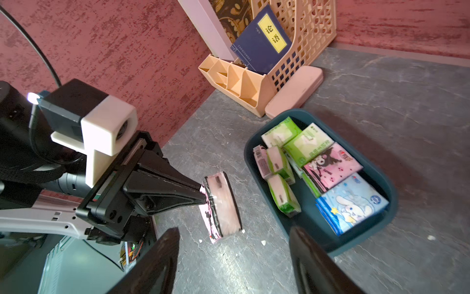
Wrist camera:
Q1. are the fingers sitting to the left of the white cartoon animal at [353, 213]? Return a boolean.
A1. True

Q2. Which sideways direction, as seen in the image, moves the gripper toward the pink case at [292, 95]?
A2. Right.

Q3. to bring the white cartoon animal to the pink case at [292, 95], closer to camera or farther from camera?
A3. Farther.

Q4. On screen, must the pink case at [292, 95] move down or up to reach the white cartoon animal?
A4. Down.

